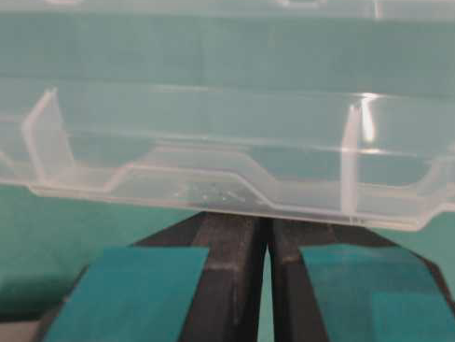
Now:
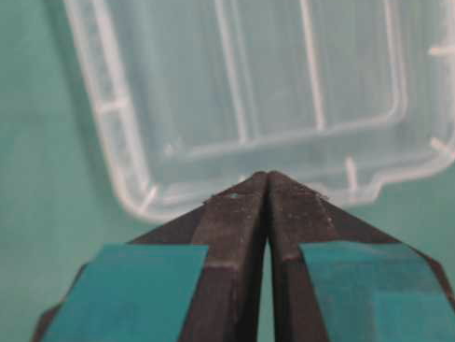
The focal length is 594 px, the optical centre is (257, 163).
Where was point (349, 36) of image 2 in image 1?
out of view
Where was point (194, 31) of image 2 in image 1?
out of view
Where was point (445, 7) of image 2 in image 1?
out of view
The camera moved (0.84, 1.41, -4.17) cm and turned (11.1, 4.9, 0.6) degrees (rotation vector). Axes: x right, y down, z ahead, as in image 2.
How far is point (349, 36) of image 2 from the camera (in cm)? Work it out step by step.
In image 1: out of view, so can't triangulate
Estimated depth ≈ 32.2 cm
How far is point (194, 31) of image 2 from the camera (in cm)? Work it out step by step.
In image 1: out of view, so can't triangulate
Estimated depth ≈ 31.2 cm
